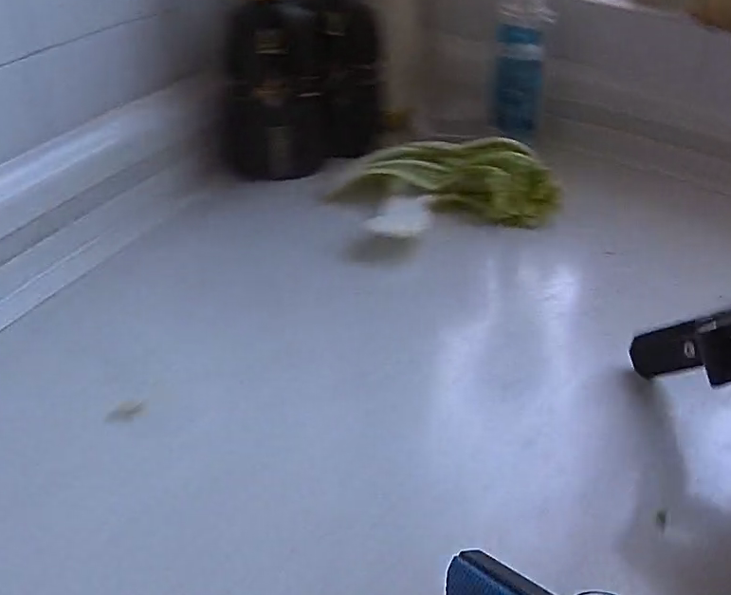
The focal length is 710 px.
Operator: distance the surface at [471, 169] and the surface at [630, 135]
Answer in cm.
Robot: About 16.0 cm.
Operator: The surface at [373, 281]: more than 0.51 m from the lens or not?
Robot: No.
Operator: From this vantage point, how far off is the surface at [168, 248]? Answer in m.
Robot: About 0.320 m.
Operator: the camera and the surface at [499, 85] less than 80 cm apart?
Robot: Yes.
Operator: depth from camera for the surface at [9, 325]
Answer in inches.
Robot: About 10.5 in.
